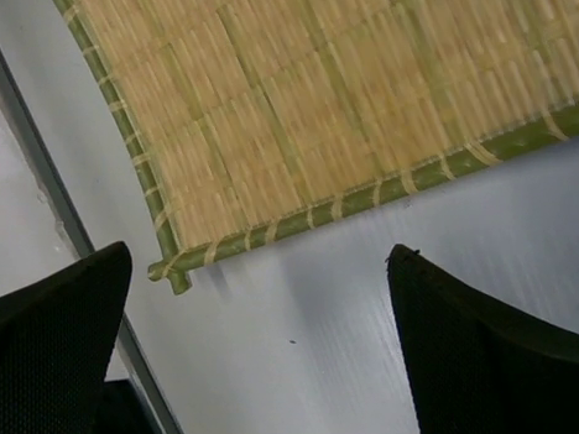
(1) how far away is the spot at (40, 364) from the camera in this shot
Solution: The spot at (40, 364) sits about 94 mm away.
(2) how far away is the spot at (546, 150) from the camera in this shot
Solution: The spot at (546, 150) sits about 170 mm away.
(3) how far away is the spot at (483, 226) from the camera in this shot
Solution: The spot at (483, 226) sits about 189 mm away.
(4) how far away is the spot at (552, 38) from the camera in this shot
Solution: The spot at (552, 38) sits about 150 mm away.
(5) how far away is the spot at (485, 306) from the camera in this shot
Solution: The spot at (485, 306) sits about 97 mm away.
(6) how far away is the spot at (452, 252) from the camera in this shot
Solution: The spot at (452, 252) sits about 198 mm away.
